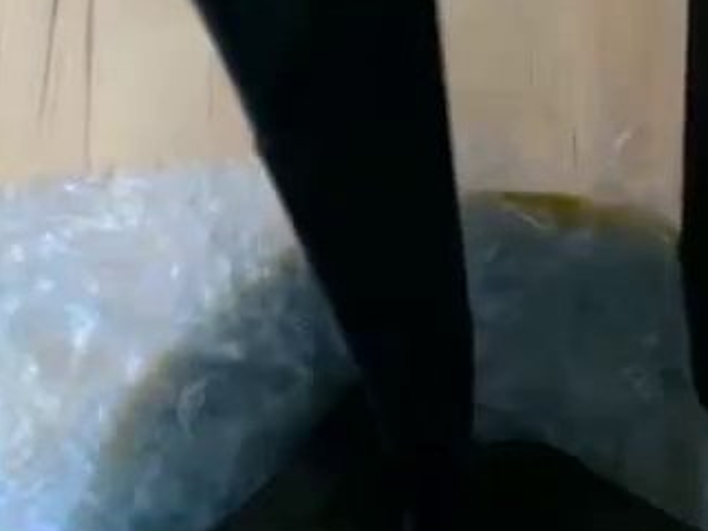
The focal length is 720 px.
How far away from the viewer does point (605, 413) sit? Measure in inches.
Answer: I'd say 3.4 in.
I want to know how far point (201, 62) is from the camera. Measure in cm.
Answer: 17.2 cm from the camera.
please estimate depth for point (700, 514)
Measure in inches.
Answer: Estimated at 3.3 in.
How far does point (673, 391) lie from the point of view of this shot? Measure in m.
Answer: About 0.087 m from the camera.
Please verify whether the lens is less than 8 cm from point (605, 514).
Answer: Yes
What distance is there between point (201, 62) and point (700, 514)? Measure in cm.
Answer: Best guess: 14.2 cm.
